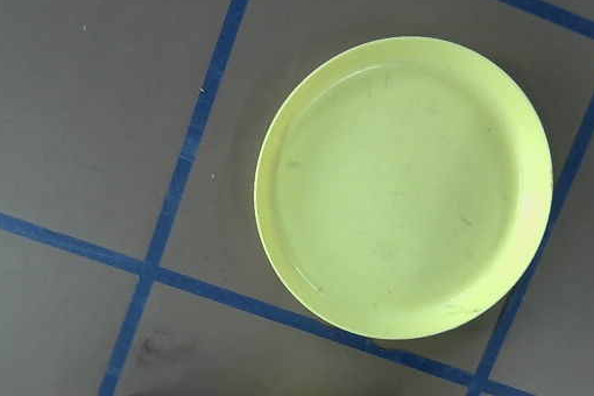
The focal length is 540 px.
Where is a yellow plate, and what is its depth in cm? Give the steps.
Pixel: (403, 177)
Endpoints: (402, 37), (402, 338)
Size in the image = 338 - 37 = 301 px
Actual size ≈ 18.3 cm
Depth = focal length · actual size / size in the image = 540 · 18.3 / 301 = 32.8 cm
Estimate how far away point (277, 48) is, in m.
0.332
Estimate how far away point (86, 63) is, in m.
0.329
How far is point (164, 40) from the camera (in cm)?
32.9
